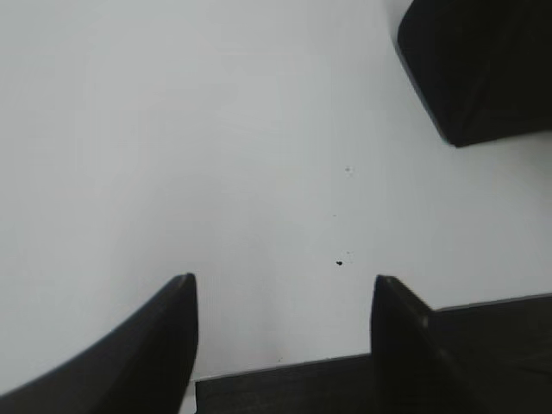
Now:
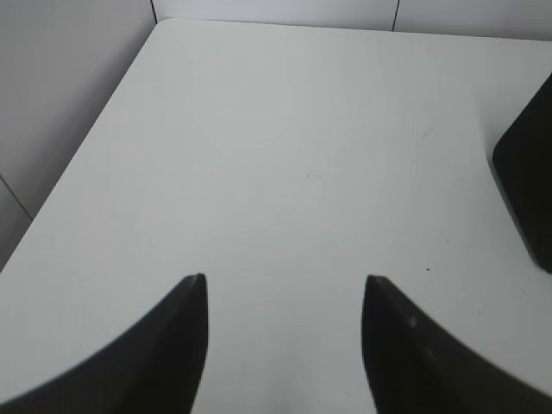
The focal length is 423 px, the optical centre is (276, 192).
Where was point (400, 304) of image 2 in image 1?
on the gripper
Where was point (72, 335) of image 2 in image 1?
out of view
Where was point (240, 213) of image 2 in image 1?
[143, 162]
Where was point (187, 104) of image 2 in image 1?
[50, 46]
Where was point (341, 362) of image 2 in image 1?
[278, 288]
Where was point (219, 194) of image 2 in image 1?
[115, 146]
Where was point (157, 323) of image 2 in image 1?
on the gripper
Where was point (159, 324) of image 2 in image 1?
on the gripper
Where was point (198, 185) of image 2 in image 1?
[88, 141]
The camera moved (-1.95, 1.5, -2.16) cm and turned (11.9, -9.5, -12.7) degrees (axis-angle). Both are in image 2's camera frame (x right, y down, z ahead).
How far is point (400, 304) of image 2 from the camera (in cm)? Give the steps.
Match in image 1: it moves with the camera, so can't triangulate
Depth by eye ≈ 9.8 cm
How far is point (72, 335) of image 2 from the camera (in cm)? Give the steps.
Match in image 1: out of view, so can't triangulate
Depth by eye ≈ 33.7 cm
